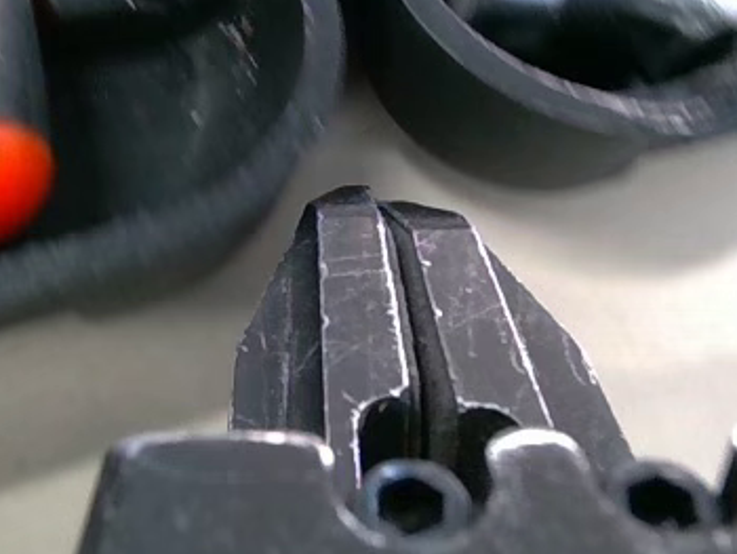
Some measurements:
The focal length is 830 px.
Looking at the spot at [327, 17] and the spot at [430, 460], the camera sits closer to the spot at [430, 460].
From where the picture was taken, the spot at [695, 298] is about 122 mm away.
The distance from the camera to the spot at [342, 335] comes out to 69 mm.
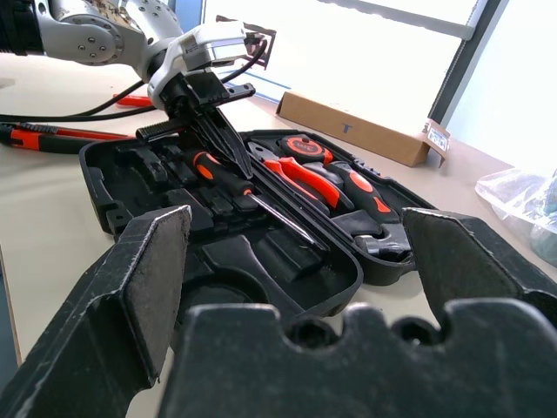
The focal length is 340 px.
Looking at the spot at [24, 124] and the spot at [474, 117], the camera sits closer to the spot at [24, 124].
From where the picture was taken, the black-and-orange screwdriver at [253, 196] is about 294 mm away.
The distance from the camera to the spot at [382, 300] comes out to 258 mm.
